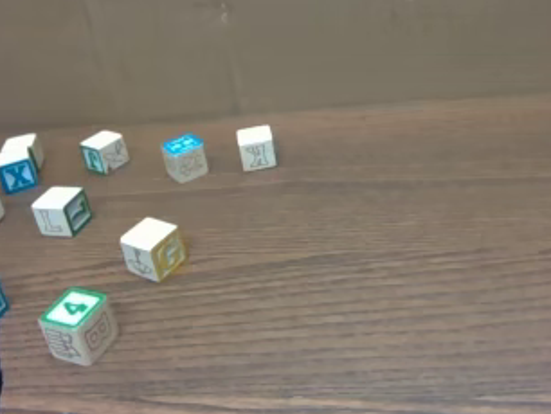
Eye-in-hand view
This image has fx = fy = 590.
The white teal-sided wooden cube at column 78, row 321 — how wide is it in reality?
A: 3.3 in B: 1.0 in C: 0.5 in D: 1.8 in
D: 1.8 in

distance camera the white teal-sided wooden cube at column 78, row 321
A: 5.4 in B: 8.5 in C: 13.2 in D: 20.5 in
C: 13.2 in

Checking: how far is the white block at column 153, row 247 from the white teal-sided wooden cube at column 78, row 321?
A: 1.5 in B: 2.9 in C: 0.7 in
B: 2.9 in

